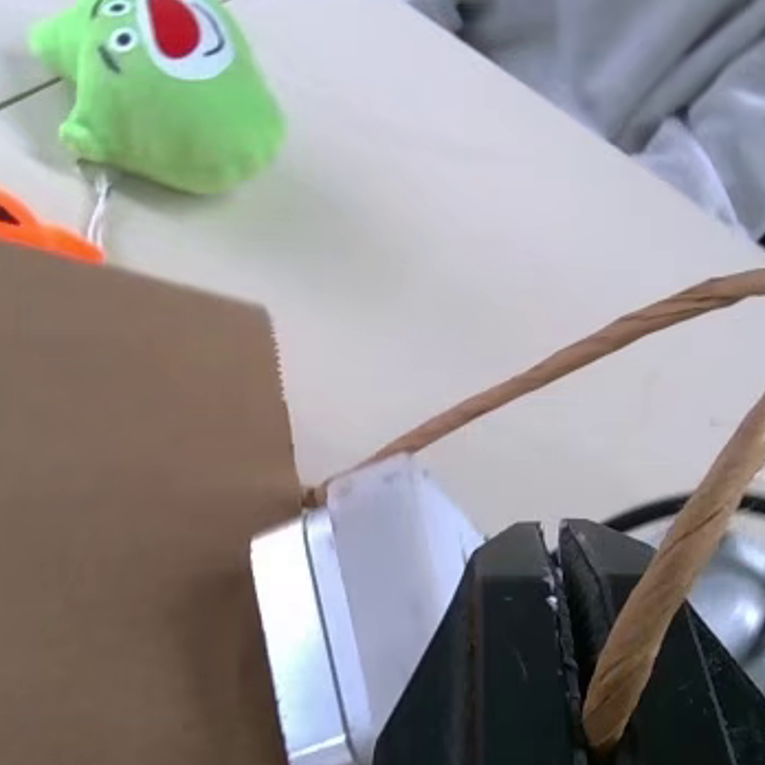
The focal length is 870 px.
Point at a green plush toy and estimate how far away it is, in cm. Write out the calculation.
Location: (179, 111)
Opposite edges: (60, 137), (249, 48)
Apparent span = sqrt((249 - 60)^2 + (137 - 48)^2) = 209 px
Actual span: about 8.3 cm
Depth = focal length * actual span / apparent span = 870 * 8.3 / 209 = 34.6 cm
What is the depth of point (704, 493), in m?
0.07
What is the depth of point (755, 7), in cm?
65.4
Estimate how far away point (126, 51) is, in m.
0.32
